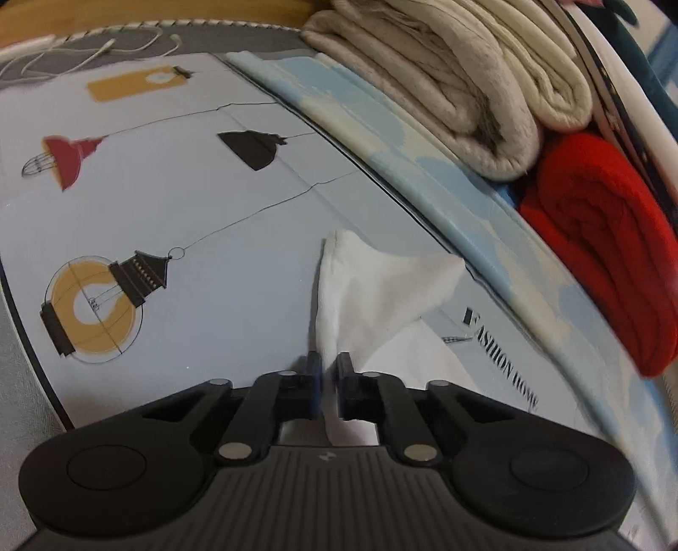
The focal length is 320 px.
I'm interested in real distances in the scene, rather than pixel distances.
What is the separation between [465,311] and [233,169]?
0.232 m

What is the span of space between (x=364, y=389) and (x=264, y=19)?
750mm

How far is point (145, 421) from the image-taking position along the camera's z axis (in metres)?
0.063

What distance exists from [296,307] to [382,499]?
5.87 inches

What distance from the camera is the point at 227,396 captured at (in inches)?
3.40

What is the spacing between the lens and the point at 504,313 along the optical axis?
0.294 metres

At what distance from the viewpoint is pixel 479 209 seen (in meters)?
0.411

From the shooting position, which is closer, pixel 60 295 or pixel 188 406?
pixel 188 406

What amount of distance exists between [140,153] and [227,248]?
11.5 cm

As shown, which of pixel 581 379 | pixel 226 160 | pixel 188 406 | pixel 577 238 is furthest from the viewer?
pixel 577 238

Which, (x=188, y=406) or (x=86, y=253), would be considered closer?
(x=188, y=406)

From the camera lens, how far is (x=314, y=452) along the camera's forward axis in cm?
6.1

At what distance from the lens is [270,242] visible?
0.688ft

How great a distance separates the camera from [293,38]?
53.0cm

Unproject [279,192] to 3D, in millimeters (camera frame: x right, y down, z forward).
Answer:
(-40, -72, 241)

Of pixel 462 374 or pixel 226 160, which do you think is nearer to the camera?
pixel 462 374

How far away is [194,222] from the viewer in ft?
0.622

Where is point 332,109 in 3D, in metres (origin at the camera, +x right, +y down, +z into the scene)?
(0.003, -0.224, 0.362)

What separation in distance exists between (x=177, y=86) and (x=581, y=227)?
2.167ft

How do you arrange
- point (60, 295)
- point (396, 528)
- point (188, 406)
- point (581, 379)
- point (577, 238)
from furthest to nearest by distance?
1. point (577, 238)
2. point (581, 379)
3. point (60, 295)
4. point (188, 406)
5. point (396, 528)

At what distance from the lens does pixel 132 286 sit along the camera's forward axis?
14.8 centimetres

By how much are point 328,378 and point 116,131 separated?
256 millimetres

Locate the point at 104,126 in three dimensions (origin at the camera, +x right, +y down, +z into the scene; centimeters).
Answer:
(-19.6, -13.6, 19.5)
